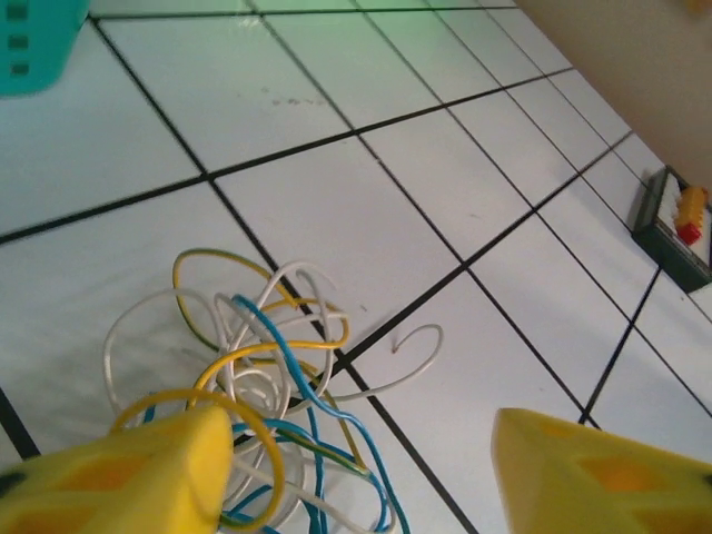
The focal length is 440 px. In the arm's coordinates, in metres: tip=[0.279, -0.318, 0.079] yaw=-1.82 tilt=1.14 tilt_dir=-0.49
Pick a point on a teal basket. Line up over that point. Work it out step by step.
Teal basket: pixel (38, 28)
Where the gripper would land: (263, 479)
Error right in the image ≈ -0.105 m
Error up in the image ≈ 0.119 m
Image right, in the arm's axes = (cos(yaw), sin(yaw)) = (cos(-1.82), sin(-1.82)) = (-0.247, -0.969)
Image up, in the arm's axes = (-sin(yaw), cos(yaw)) = (0.969, -0.247)
Move = error right · image right + error up · image up = -0.105 · (-0.247, -0.969) + 0.119 · (0.969, -0.247) = (0.141, 0.072) m
New position = tip + move = (0.279, -0.318) + (0.141, 0.072) = (0.420, -0.246) m
Length of the move = √(0.141² + 0.072²) = 0.158 m
Lined up already (within 0.02 m)? 0.158 ≥ 0.02, so no
